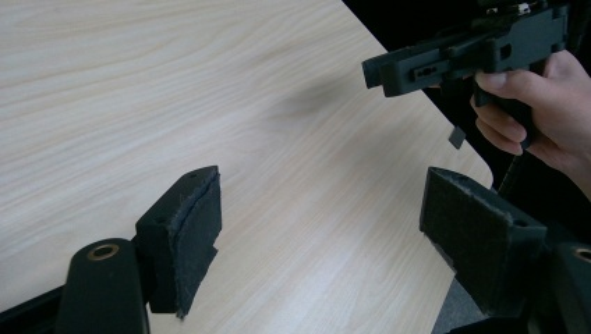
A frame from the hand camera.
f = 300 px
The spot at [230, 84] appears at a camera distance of 0.302m.
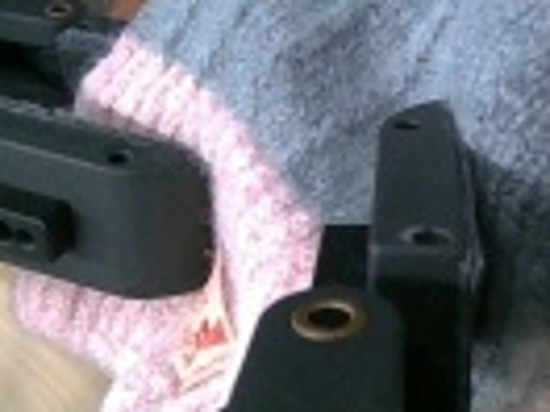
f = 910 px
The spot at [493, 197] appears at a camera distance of 0.094m.
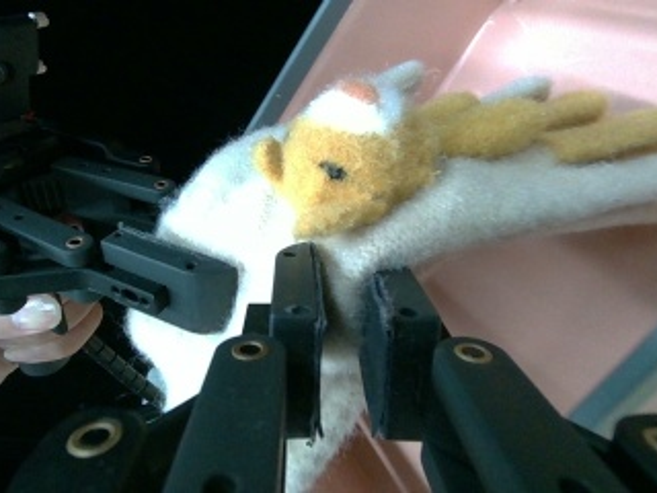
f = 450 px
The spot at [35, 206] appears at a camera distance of 0.157m.
